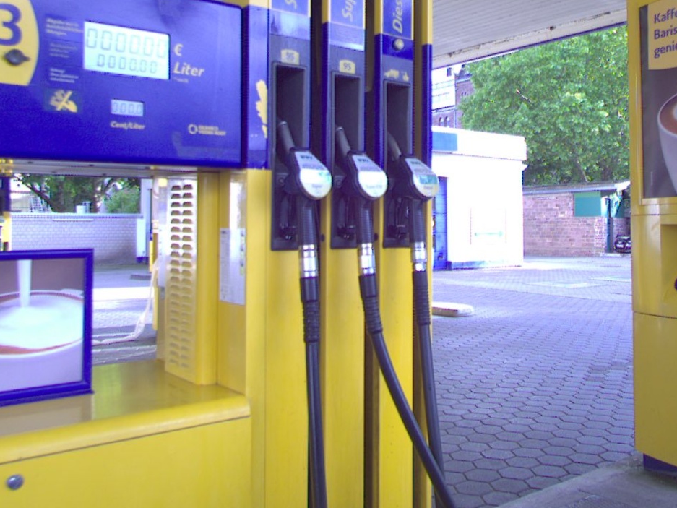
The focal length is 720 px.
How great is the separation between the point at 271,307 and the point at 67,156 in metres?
11.0

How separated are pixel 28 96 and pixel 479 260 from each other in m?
23.3

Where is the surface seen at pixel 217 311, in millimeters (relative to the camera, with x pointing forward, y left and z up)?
(9007, 1466, -665)

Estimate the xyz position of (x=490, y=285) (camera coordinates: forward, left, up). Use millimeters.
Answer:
(17570, -3771, -748)

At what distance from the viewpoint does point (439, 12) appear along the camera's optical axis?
196cm

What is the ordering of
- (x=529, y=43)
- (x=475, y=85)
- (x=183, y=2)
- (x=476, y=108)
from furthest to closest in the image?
(x=475, y=85)
(x=476, y=108)
(x=529, y=43)
(x=183, y=2)

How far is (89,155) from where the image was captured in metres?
1.43

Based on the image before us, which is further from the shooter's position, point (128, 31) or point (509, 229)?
point (509, 229)

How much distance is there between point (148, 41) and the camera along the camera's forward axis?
53.3 inches

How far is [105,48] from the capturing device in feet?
4.94

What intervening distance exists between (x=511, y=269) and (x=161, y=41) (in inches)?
893

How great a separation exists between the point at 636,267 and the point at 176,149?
294 centimetres

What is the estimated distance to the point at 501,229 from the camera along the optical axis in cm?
2462

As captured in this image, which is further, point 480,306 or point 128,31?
point 480,306

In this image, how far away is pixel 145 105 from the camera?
1.29 meters

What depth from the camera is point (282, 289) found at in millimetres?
16383

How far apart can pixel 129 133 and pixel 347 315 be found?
8.85 meters

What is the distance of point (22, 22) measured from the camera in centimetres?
138

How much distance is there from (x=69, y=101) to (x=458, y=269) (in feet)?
72.0

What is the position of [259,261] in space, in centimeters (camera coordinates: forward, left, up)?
(2209, 238, -21)

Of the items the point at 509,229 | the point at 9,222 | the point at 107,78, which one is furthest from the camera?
the point at 509,229

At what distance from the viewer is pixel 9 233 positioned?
7.70m
